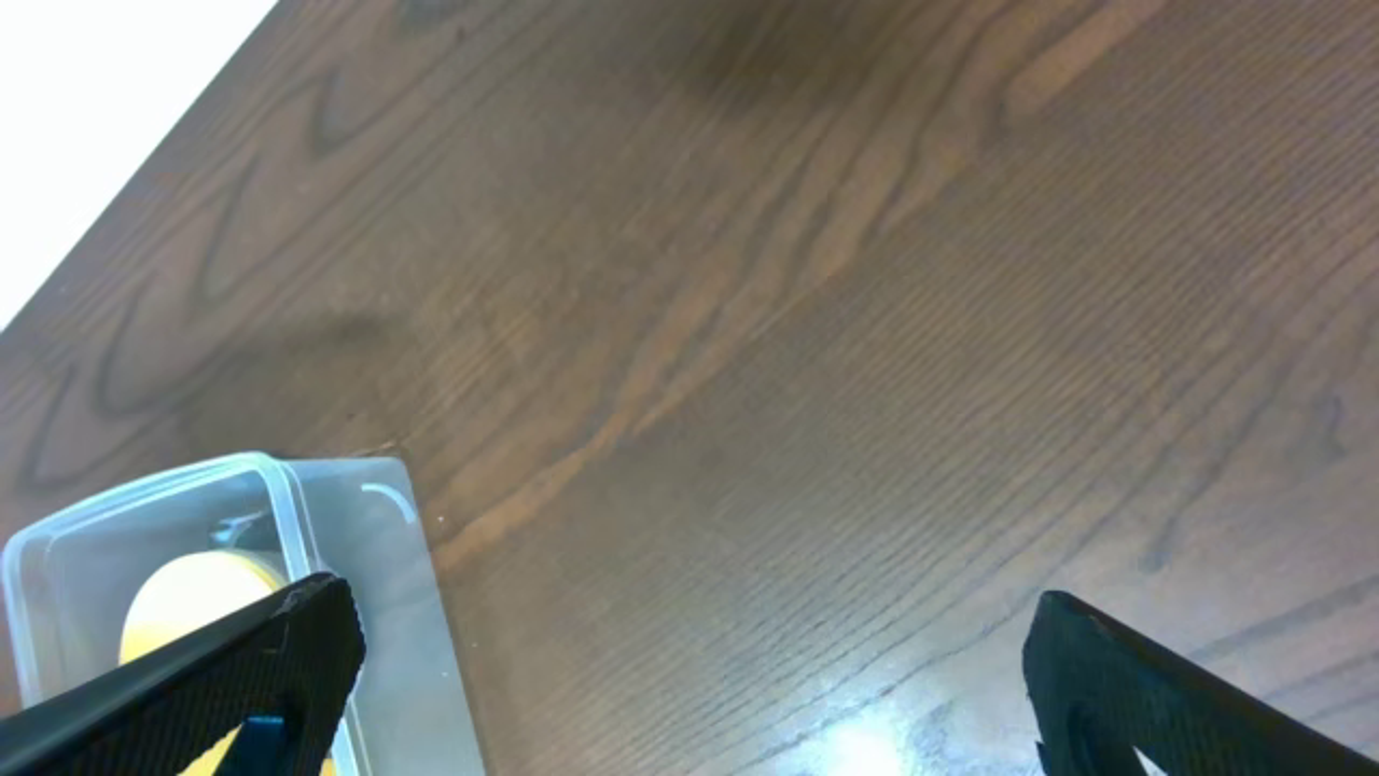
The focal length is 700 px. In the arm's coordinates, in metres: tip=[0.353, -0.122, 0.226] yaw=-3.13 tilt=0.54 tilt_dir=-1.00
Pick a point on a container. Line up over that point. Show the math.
Container: at (313, 514)
Going straight down, the gripper lands at: (840, 474)
Error right in the image ≈ -0.218 m
Error up in the image ≈ -0.017 m
Image right, in the arm's axes = (cos(yaw), sin(yaw)) = (cos(-3.13), sin(-3.13)) = (-1.000, -0.012)
Image up, in the arm's axes = (-sin(yaw), cos(yaw)) = (0.012, -1.000)
Move = error right × image right + error up × image up = -0.218 × (-1.000, -0.012) + (-0.017) × (0.012, -1.000) = (0.218, 0.020) m
New position = tip + move = (0.353, -0.122) + (0.218, 0.020) = (0.571, -0.102) m
Distance to move = √(0.218² + 0.020²) = 0.219 m
Lined up before moving (within 0.02 m)? 0.219 ≥ 0.02, so no
